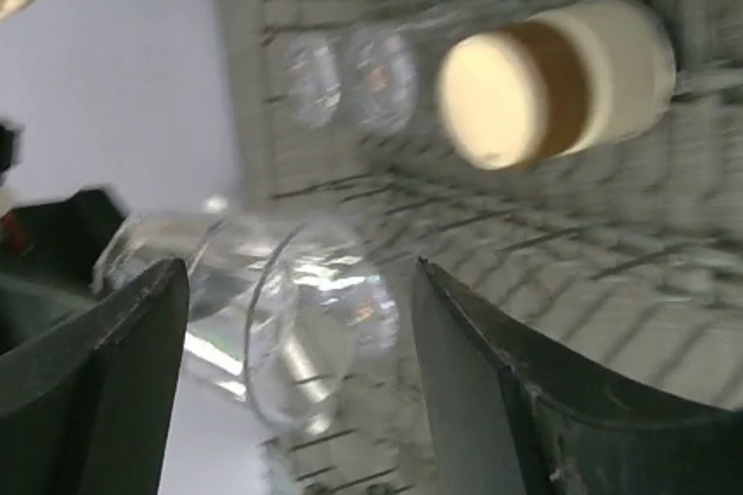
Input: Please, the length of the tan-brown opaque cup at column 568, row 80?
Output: 4.4 inches
